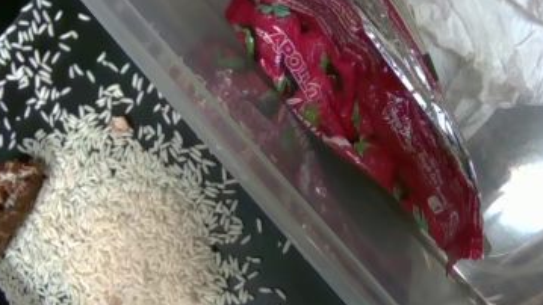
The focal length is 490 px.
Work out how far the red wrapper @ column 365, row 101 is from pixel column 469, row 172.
1.7 inches
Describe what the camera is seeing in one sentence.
A shiny red Apollo packet with strawberry pictures sits in a translucent plastic container, next to a pile of loose rice on a dark surface.
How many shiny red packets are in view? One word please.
One
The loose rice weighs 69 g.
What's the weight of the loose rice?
69 g
